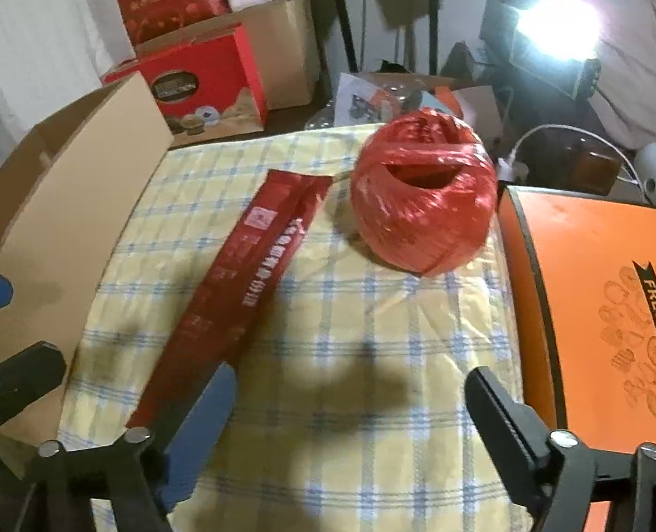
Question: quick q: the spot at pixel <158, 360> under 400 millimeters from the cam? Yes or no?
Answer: yes

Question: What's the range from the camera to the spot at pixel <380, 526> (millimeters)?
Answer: 144 millimeters

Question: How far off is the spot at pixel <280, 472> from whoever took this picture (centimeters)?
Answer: 16.9 centimeters

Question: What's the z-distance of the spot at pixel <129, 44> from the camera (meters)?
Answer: 0.541 meters

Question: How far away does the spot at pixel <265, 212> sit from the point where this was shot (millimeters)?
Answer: 276 millimeters

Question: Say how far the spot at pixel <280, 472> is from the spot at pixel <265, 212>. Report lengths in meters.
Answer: 0.195 meters

